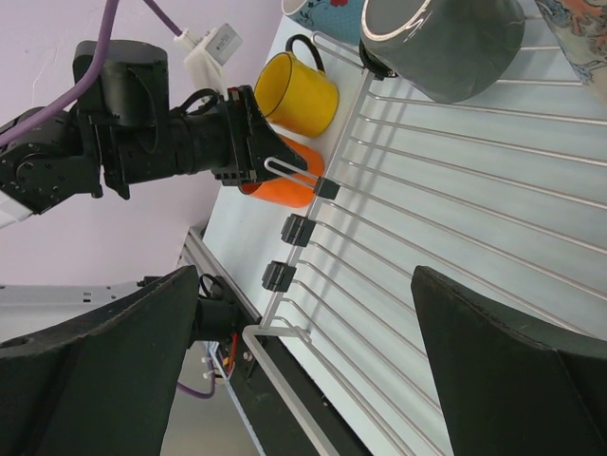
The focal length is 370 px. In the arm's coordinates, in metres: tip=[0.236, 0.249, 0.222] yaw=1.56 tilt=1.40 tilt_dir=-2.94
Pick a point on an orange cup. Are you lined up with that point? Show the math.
Orange cup: pixel (279, 190)
Spot straight below the gripper: (524, 323)
Offset right in the picture ≈ -0.220 m
Offset up in the picture ≈ 0.183 m
Picture right, in the arm's axes = (cos(yaw), sin(yaw)) = (cos(1.56), sin(1.56)) = (0.011, 1.000)
Picture up, in the arm's axes = (-sin(yaw), cos(yaw)) = (-1.000, 0.011)
Move = offset right · picture right + offset up · picture up = -0.220 · (0.011, 1.000) + 0.183 · (-1.000, 0.011) = (-0.185, -0.218) m
Target = tip + move = (0.236, 0.249) + (-0.185, -0.218) = (0.051, 0.031) m
Length of the move = √((-0.185)² + (-0.218)²) = 0.286 m
Lined up (within 0.02 m)? 0.286 ≥ 0.02, so no
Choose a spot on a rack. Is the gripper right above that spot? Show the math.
Rack: pixel (481, 190)
Spot straight below the gripper: (524, 323)
Offset right in the picture ≈ -0.007 m
Offset up in the picture ≈ 0.111 m
Picture right, in the arm's axes = (cos(yaw), sin(yaw)) = (cos(1.56), sin(1.56)) = (0.011, 1.000)
Picture up, in the arm's axes = (-sin(yaw), cos(yaw)) = (-1.000, 0.011)
Move = offset right · picture right + offset up · picture up = -0.007 · (0.011, 1.000) + 0.111 · (-1.000, 0.011) = (-0.111, -0.006) m
Target = tip + move = (0.236, 0.249) + (-0.111, -0.006) = (0.125, 0.243) m
Length of the move = √((-0.111)² + (-0.006)²) = 0.111 m
Lined up (within 0.02 m)? 0.111 ≥ 0.02, so no
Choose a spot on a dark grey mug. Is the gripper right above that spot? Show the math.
Dark grey mug: pixel (450, 47)
Spot straight below the gripper: (524, 323)
Offset right in the picture ≈ 0.035 m, after correcting for the viewing angle (in raw pixels, the point is left of the landing spot)
Offset up in the picture ≈ 0.166 m
Picture right, in the arm's axes = (cos(yaw), sin(yaw)) = (cos(1.56), sin(1.56)) = (0.011, 1.000)
Picture up, in the arm's axes = (-sin(yaw), cos(yaw)) = (-1.000, 0.011)
Move = offset right · picture right + offset up · picture up = 0.035 · (0.011, 1.000) + 0.166 · (-1.000, 0.011) = (-0.166, 0.037) m
Target = tip + move = (0.236, 0.249) + (-0.166, 0.037) = (0.070, 0.286) m
Length of the move = √((-0.166)² + 0.037²) = 0.170 m
Lined up (within 0.02 m)? 0.170 ≥ 0.02, so no
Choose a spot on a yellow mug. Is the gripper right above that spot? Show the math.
Yellow mug: pixel (296, 97)
Spot straight below the gripper: (524, 323)
Offset right in the picture ≈ -0.167 m
Offset up in the picture ≈ 0.283 m
Picture right, in the arm's axes = (cos(yaw), sin(yaw)) = (cos(1.56), sin(1.56)) = (0.011, 1.000)
Picture up, in the arm's axes = (-sin(yaw), cos(yaw)) = (-1.000, 0.011)
Move = offset right · picture right + offset up · picture up = -0.167 · (0.011, 1.000) + 0.283 · (-1.000, 0.011) = (-0.285, -0.164) m
Target = tip + move = (0.236, 0.249) + (-0.285, -0.164) = (-0.049, 0.085) m
Length of the move = √((-0.285)² + (-0.164)²) = 0.329 m
Lined up (within 0.02 m)? 0.329 ≥ 0.02, so no
